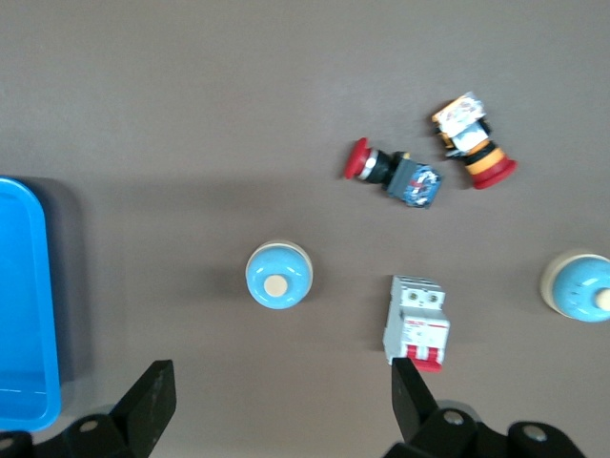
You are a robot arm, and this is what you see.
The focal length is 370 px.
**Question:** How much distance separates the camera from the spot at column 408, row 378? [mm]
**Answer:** 129 mm

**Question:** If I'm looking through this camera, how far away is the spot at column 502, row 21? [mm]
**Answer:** 308 mm

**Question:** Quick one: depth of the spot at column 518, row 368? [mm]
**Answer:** 374 mm

